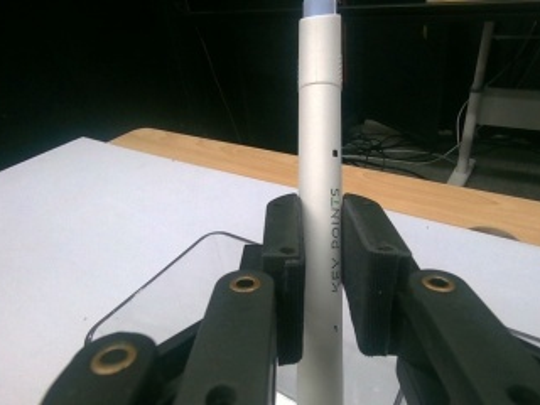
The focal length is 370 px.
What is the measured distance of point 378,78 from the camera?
189.5 centimetres

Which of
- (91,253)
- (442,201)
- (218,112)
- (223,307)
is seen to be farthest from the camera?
(218,112)

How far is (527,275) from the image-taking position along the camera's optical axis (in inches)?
9.52

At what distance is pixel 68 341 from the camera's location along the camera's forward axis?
238 mm

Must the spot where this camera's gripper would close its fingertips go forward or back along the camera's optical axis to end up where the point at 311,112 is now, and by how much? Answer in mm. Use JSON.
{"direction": "back", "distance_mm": 18}

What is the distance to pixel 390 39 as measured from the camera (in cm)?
172.4

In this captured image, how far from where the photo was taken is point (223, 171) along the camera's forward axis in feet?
1.50

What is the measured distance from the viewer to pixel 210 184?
0.40m

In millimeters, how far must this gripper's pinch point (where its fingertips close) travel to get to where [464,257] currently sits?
202

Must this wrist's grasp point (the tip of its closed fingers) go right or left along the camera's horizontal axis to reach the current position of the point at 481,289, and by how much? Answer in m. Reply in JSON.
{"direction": "right", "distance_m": 0.127}

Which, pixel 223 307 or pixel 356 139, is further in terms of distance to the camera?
pixel 356 139

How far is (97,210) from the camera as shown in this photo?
0.37 m

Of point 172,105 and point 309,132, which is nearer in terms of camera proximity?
point 309,132

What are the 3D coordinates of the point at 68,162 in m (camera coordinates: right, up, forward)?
(-0.260, 0.051, 0.479)

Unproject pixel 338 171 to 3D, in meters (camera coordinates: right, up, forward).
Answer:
(0.018, 0.008, 0.097)

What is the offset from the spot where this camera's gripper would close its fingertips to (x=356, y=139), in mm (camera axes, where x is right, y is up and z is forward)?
(488, 371, 1986)

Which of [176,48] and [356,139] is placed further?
[356,139]

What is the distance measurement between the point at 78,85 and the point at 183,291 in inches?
42.40

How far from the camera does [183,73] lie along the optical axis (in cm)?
130.4

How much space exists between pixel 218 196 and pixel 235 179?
0.04 metres

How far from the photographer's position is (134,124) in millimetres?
1203

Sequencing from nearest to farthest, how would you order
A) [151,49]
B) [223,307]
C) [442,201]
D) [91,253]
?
[223,307] → [91,253] → [442,201] → [151,49]

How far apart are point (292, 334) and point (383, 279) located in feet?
0.07

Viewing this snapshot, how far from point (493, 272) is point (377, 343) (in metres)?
0.21

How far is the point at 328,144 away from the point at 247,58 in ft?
4.64

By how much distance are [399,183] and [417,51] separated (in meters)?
1.51

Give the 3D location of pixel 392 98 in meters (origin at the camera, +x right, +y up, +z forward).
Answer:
(0.637, 0.540, 1.885)
